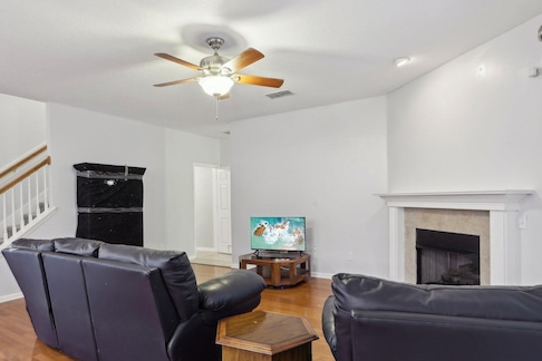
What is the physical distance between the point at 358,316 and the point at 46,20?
3.04m

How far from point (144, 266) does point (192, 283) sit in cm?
30

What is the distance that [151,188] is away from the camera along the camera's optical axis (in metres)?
6.31

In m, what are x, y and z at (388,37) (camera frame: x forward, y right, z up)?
(3.13, 1.02, 1.24)

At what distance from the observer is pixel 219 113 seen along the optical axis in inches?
223

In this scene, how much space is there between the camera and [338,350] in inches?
53.0

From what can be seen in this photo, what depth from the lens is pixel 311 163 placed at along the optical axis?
18.3 ft

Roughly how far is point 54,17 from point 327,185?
12.9ft

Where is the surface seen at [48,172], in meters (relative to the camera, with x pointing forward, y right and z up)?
(4.83, -3.09, 0.11)

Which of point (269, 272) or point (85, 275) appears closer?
point (85, 275)

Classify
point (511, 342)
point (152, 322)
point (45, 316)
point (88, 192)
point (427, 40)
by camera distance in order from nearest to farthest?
point (511, 342) → point (152, 322) → point (45, 316) → point (427, 40) → point (88, 192)

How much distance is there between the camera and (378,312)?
1.22 meters

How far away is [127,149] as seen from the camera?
589cm

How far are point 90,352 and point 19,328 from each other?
4.82 ft

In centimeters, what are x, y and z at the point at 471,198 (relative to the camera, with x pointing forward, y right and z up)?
(334, 187, -18)

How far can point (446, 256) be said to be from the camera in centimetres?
388

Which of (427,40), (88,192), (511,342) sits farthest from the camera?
(88,192)

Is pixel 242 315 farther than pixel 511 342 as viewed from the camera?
Yes

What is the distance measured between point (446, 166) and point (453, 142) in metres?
0.27

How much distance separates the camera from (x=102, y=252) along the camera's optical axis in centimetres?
223

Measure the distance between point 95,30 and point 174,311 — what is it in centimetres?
232

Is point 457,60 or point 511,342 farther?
point 457,60

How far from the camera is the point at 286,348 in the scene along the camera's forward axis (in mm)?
1742
